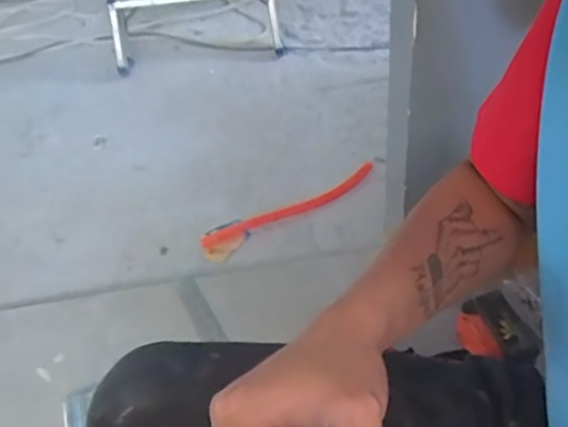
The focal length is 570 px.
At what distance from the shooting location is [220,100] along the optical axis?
1.467m

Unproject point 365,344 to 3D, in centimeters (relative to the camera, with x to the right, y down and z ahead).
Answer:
(4.6, 7.3, 31.9)

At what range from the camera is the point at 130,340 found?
93.2 centimetres

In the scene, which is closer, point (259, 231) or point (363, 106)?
point (259, 231)

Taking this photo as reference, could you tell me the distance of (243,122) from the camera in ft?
4.521

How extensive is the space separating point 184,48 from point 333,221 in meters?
0.859

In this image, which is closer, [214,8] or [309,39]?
[309,39]

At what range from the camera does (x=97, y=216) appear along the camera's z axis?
3.772ft

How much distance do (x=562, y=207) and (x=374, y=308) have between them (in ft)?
0.419

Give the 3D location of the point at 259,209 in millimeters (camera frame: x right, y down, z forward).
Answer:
(-50, -9, 1148)

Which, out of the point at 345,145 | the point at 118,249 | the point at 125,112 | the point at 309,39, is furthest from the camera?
the point at 309,39

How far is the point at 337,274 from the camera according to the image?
1007 millimetres

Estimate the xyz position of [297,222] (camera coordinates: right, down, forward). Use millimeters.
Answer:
(26, 18, 1116)

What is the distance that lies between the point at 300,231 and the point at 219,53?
2.454ft

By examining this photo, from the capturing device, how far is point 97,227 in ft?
3.669

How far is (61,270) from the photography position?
105.2cm

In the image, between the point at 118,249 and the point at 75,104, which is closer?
the point at 118,249

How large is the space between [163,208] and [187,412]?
2.550 ft

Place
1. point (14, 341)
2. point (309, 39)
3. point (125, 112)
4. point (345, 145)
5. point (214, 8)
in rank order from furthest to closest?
1. point (214, 8)
2. point (309, 39)
3. point (125, 112)
4. point (345, 145)
5. point (14, 341)

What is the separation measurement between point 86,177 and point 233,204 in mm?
328

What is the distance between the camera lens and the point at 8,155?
53.33 inches

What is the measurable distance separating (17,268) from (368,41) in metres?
1.088

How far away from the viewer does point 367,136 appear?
125.4 centimetres
